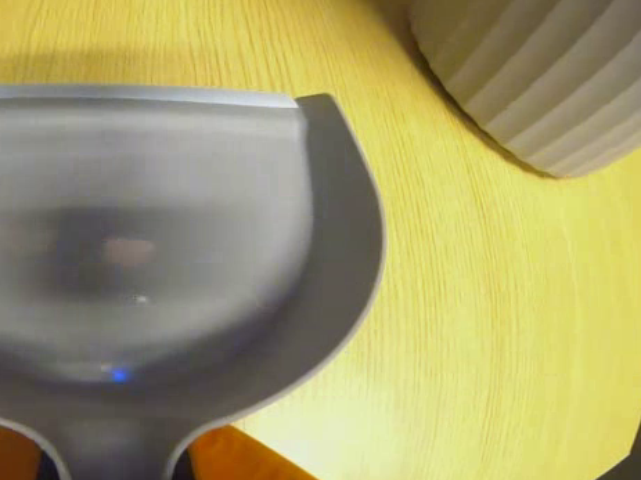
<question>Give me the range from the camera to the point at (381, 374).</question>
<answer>190 mm from the camera.</answer>
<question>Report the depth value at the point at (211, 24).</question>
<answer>Its depth is about 210 mm.</answer>
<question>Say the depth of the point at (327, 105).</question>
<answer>Its depth is about 192 mm.</answer>
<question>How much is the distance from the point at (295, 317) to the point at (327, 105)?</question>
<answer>It comes to 102 mm.</answer>
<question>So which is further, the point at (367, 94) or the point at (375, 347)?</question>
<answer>The point at (367, 94) is more distant.</answer>
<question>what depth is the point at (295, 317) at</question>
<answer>Close to 169 mm.</answer>
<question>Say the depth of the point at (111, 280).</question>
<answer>154 mm from the camera.</answer>
